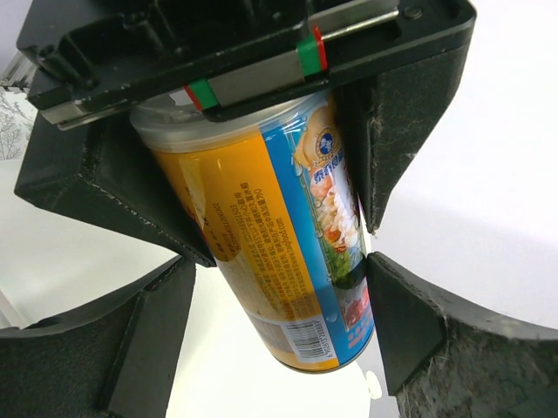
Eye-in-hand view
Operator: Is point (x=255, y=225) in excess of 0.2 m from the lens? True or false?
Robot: false
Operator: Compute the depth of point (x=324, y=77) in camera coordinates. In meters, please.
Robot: I'd say 0.072 m.
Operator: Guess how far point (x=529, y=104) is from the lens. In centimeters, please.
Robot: It's about 45.4 cm away.
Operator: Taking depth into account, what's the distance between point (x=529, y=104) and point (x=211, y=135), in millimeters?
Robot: roughly 524 mm
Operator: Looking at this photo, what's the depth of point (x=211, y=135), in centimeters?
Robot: Estimated at 8.7 cm.
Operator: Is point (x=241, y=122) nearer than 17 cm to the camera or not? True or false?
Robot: true
